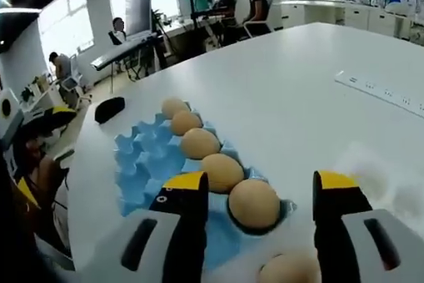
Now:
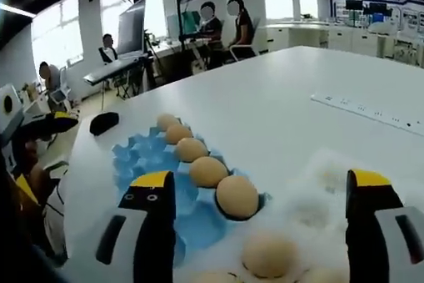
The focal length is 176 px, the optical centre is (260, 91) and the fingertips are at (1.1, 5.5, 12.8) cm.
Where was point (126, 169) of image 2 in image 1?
[128, 163]
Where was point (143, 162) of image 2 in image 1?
[146, 156]
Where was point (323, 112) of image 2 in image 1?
[348, 96]
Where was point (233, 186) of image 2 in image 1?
[250, 194]
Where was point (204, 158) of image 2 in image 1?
[215, 155]
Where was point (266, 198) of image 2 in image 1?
[291, 207]
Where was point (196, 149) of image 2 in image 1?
[205, 142]
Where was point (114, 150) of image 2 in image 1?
[117, 141]
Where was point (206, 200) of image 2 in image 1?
[217, 209]
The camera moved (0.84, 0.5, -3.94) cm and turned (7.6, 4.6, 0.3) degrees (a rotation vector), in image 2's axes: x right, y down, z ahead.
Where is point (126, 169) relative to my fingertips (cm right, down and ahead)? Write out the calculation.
Match in image 1: (128, 163)
Lens distortion: too large to triangulate
Estimated depth ≈ 18.2 cm
Right of the camera ≈ -19.5 cm
Down from the camera ≈ 11.3 cm
From the fingertips = (right, down, depth) - fingertips = (-19.5, 11.3, 18.2) - (1.1, 5.5, 12.8) = (-20.6, 5.8, 5.4) cm
If I closed now, would that point be between the fingertips? no
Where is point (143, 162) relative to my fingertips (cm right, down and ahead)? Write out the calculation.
Match in image 1: (146, 156)
Lens distortion: large, but it has little effect on this depth
With the camera's turn undone = (146, 156) rotated by (-7.6, -4.6, -0.3) degrees = (117, 190)
Parallax in y = 190 - 162 = 28 px
Pixels from centre = 190 - 91 = 99 px
Depth = (focal length · move down - pixels from centre · move ahead) / parallax = (176 · 0.5 - 99 · (-3.94)) / 28 = (88 - (-390.06)) / 28 = 478.06 / 28 = 17.1 cm
Right of the camera ≈ -14.5 cm
Down from the camera ≈ 8.8 cm
From the fingertips = (right, down, depth) - fingertips = (-14.5, 8.8, 17.1) - (1.1, 5.5, 12.8) = (-15.6, 3.3, 4.3) cm
If I closed now, would that point be between the fingertips? no
